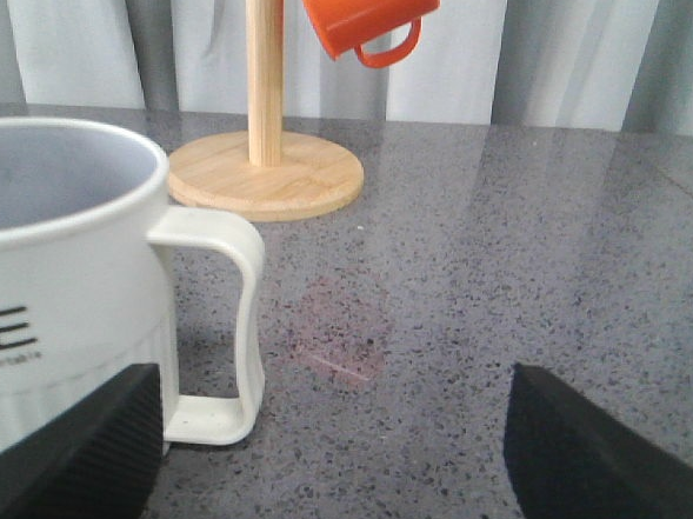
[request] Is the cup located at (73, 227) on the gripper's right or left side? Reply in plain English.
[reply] To reach the cup located at (73, 227), the hand has to go left.
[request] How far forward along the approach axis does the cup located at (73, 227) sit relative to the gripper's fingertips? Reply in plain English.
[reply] To be level with the cup located at (73, 227), the gripper must still advance 2.2 cm.
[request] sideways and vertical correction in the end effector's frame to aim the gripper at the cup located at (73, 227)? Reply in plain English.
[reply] The alignment correction needed for the cup located at (73, 227) in the gripper frame is 5.9 cm left and 3.5 cm up.
